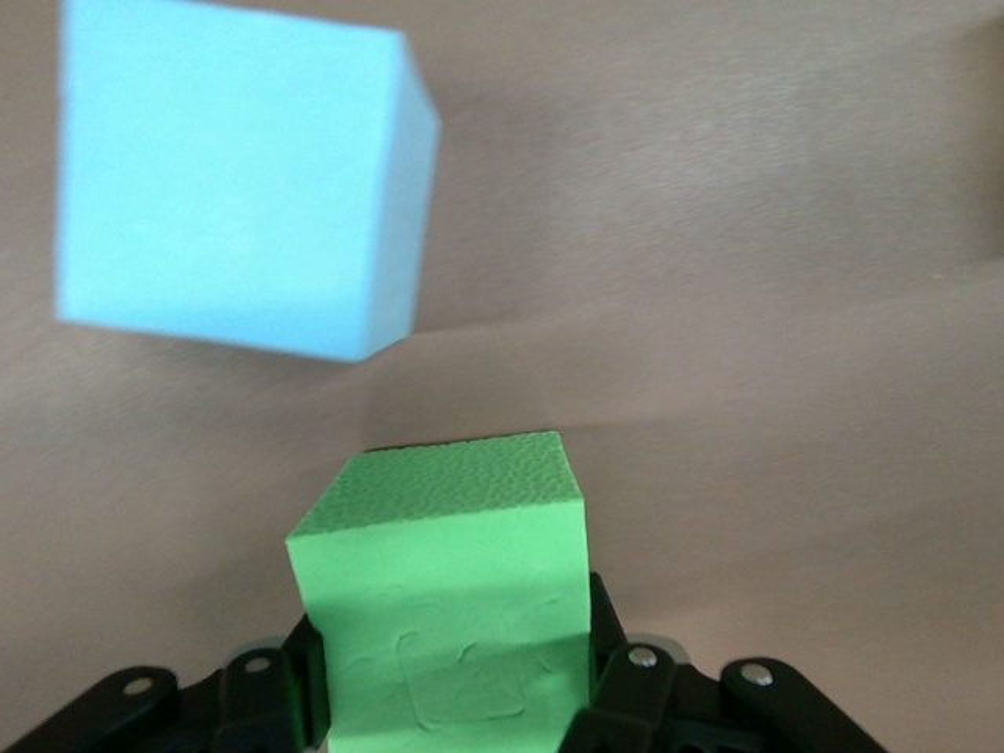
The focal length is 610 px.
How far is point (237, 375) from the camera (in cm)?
17.5
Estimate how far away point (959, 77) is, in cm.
16.3
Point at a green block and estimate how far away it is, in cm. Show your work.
Pixel: (441, 560)
Opposite edges: (311, 618), (587, 587)
Size in pixels = √((587 - 311)² + (618 - 587)²) = 278 px
True size ≈ 5.7 cm
Distance from the camera = focal length × true size / size in pixels = 610 × 5.7 / 278 = 12.5 cm
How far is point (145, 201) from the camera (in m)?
0.11
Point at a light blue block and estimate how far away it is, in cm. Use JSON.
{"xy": [248, 149], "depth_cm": 10.9}
